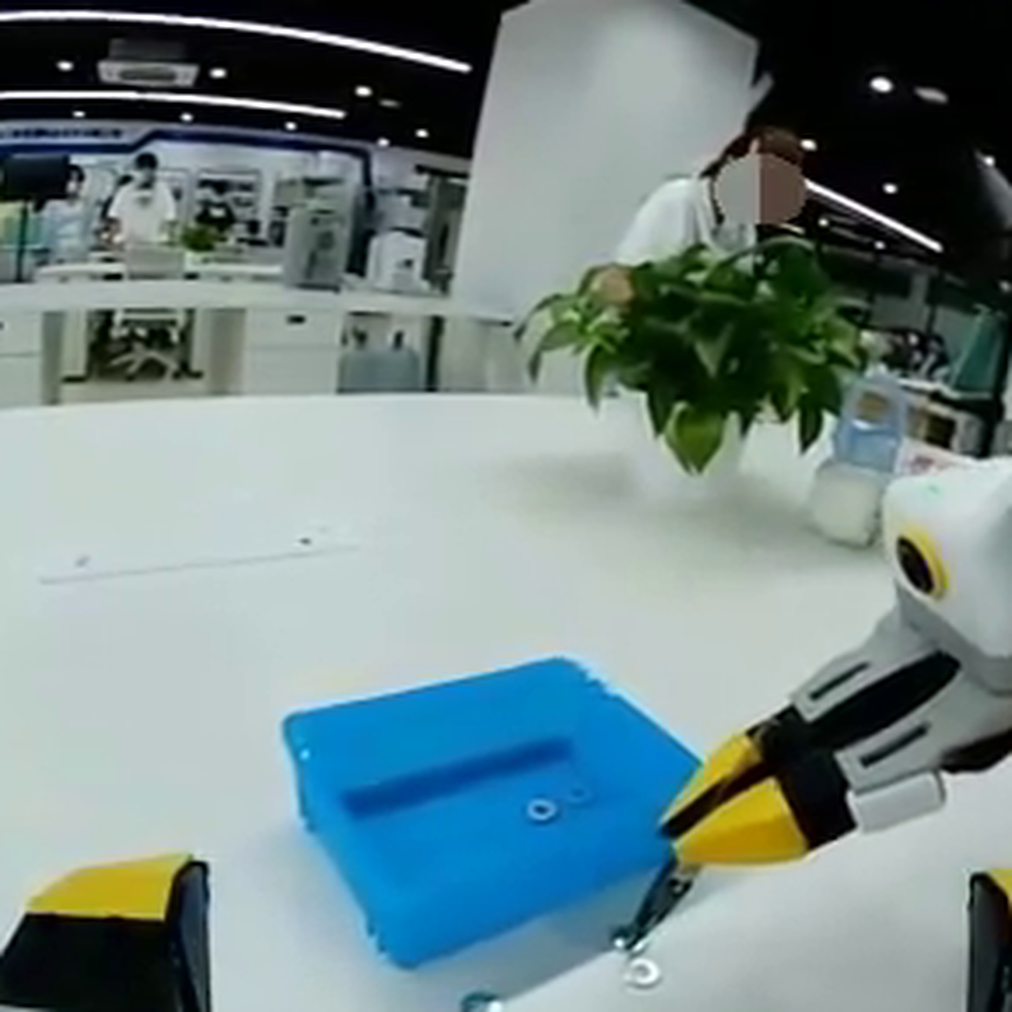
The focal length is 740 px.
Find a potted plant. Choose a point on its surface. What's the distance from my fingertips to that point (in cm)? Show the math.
Where the fingertips would meet: at (621, 859), depth ~ 11.6 cm
Potted plant: at (723, 341), depth ~ 72.7 cm
Ahead = object depth - fingertip depth = 72.7 - 11.6 = 61.1 cm
Right of the fingertips ~ 12.1 cm
Down from the fingertips ~ -23.3 cm
Distance = sqrt(ahead**2 + right**2 + down**2) = sqrt(61.1**2 + 12.1**2 + (-23.3)**2) = 66.5 cm
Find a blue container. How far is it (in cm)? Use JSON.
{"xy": [481, 800], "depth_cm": 34.8}
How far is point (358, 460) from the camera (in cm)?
84.0
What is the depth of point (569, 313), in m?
0.832
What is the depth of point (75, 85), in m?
3.941
